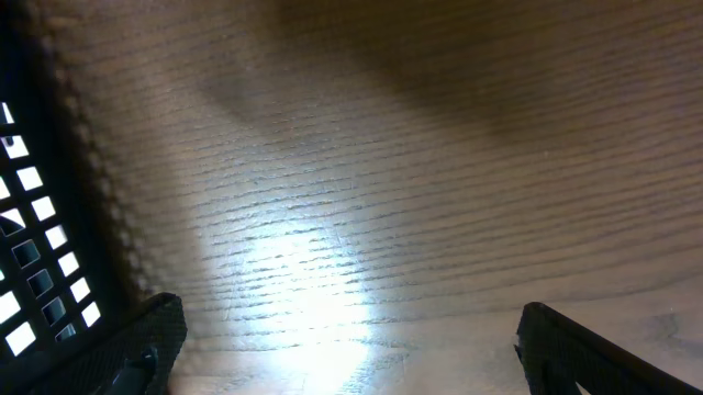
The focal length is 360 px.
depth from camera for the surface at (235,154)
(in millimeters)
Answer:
156 mm.
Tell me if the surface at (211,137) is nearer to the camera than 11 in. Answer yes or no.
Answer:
Yes
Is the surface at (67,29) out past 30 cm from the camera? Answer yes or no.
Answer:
No
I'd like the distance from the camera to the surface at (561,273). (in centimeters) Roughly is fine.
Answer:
I'd estimate 17 cm.
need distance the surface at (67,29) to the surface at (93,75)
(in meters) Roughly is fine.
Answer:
My estimate is 0.02 m.
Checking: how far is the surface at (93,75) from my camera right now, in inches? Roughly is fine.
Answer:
The depth is 6 in.
